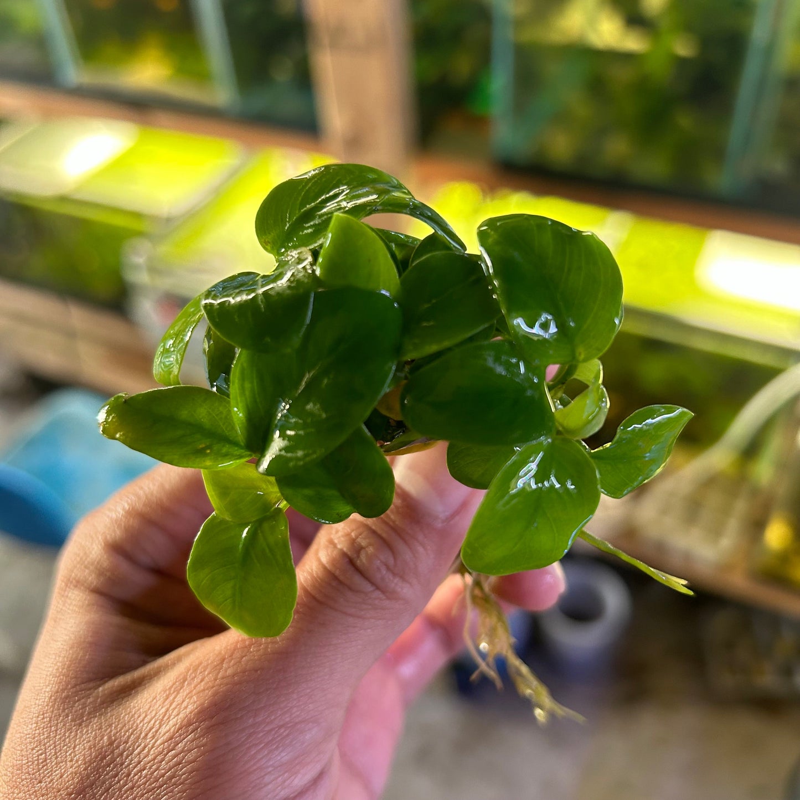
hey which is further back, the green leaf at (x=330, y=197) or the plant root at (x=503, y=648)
The plant root
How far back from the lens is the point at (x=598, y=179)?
34.1 cm
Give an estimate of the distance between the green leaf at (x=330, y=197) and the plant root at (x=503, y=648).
11.7 cm
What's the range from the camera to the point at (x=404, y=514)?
21.2 cm
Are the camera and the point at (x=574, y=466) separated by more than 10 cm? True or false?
True
